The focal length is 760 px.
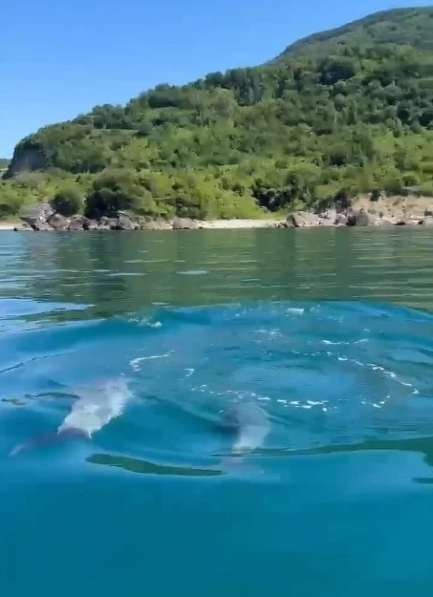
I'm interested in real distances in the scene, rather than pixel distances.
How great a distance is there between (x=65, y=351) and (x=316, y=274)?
41.1 ft

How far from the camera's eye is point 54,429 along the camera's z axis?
723cm

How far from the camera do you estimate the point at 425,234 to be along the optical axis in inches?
2090

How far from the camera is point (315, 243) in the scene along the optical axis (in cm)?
4366

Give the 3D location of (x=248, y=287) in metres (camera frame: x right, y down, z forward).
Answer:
(0.82, -0.29, 19.20)

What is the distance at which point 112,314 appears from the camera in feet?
49.0

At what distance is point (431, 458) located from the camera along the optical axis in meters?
6.25

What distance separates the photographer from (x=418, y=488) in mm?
5539

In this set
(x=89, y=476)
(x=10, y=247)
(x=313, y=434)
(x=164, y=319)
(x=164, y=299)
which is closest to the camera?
(x=89, y=476)

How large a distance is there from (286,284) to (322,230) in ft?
164

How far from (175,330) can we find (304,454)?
22.2ft

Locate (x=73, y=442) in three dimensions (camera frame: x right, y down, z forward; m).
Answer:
(-1.27, 1.28, 6.75)

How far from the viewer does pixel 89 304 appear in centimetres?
1673

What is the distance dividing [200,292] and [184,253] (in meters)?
17.4

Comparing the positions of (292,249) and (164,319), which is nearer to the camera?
(164,319)

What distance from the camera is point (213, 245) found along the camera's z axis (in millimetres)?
44281

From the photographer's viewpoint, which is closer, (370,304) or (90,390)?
(90,390)

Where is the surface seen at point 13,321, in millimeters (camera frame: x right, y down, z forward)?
(-3789, 429, 14211)

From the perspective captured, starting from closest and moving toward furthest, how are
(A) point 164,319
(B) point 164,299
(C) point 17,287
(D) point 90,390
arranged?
(D) point 90,390, (A) point 164,319, (B) point 164,299, (C) point 17,287

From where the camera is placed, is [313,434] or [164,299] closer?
[313,434]

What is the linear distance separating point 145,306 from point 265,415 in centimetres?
897

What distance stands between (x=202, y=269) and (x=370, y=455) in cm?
1921

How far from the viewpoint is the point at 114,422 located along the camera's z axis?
291 inches
